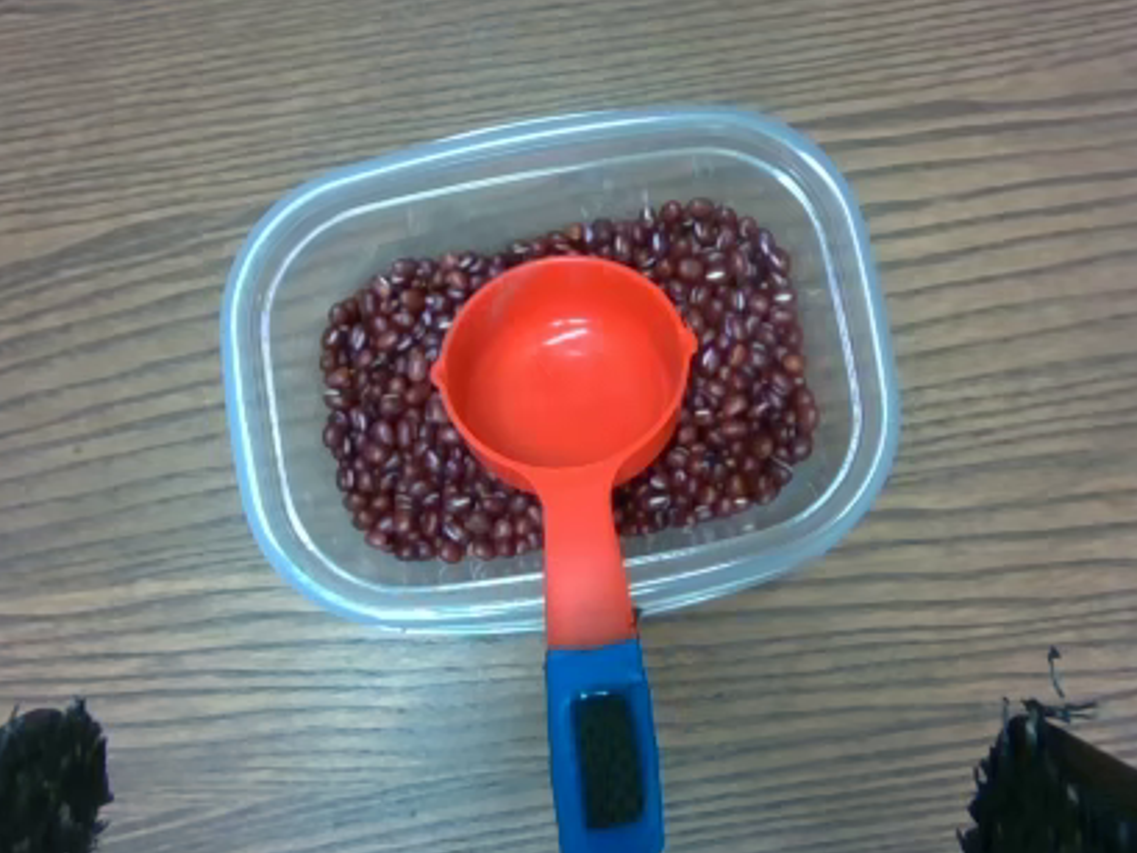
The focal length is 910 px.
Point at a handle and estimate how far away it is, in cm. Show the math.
Location: (587, 570)
Endpoints: (568, 474), (593, 645)
Size in the image = √((593 - 568)² + (645 - 474)²) = 173 px
Physical size ≈ 4.0 cm
Depth = focal length · physical size / size in the image = 910 · 4.0 / 173 = 21.0 cm
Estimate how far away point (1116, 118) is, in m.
0.286
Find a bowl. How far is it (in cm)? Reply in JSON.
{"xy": [468, 193], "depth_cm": 22.9}
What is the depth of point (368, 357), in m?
0.258
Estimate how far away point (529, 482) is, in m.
0.216
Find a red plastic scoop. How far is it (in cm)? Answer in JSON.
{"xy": [562, 368], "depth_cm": 25.3}
